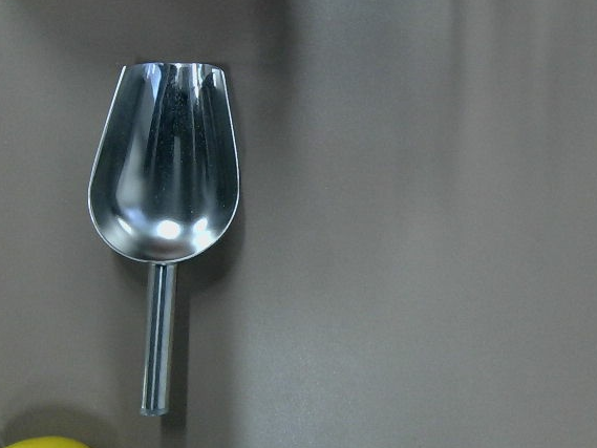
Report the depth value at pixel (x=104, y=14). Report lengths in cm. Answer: 36.0 cm
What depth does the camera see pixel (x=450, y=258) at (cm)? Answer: 35.8 cm
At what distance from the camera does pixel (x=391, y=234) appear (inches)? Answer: 14.1 in
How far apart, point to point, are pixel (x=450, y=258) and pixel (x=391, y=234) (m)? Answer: 0.047 m
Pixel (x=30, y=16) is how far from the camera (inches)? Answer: 14.2 in
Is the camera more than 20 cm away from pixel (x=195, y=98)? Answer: Yes
